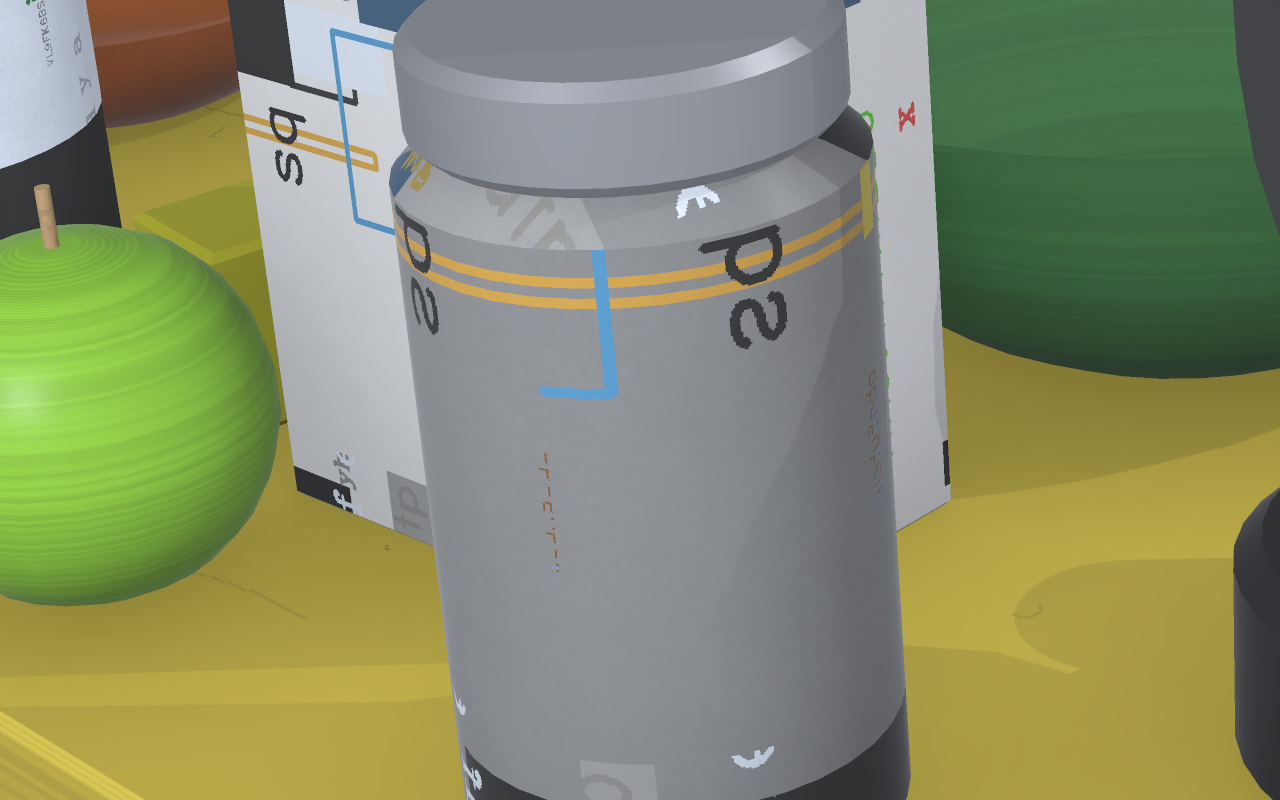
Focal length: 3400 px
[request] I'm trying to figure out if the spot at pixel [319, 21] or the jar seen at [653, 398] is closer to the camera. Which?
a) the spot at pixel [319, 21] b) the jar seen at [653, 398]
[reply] b)
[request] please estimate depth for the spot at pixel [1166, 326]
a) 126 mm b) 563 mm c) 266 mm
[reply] b)
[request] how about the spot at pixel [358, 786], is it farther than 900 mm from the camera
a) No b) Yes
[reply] a)
